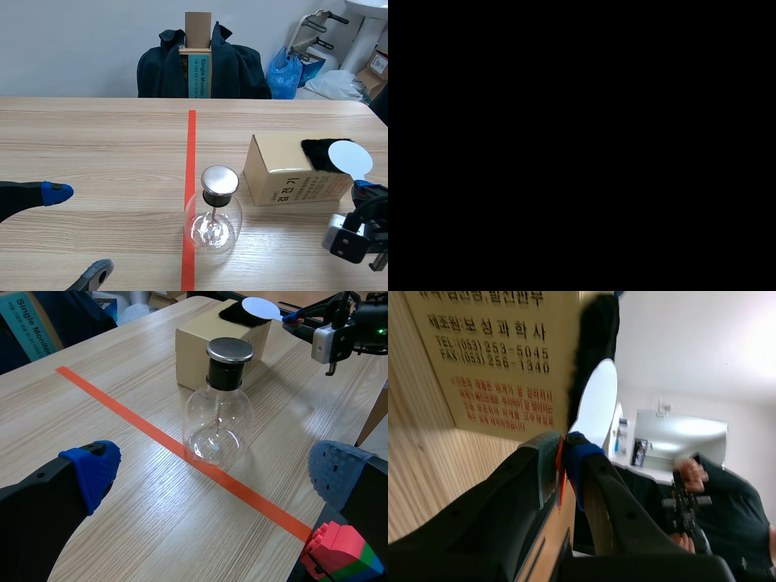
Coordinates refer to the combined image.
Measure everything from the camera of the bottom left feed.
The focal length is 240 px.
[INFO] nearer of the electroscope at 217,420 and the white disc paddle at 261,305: The electroscope.
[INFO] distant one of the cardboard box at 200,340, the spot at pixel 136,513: The cardboard box at 200,340.
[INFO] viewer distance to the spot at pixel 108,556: 9.9 inches.
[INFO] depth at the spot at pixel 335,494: 3.6 inches.
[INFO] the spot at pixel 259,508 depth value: 11.4 inches.
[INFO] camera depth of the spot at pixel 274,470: 12.8 inches.
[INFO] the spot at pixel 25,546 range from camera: 2.6 inches.
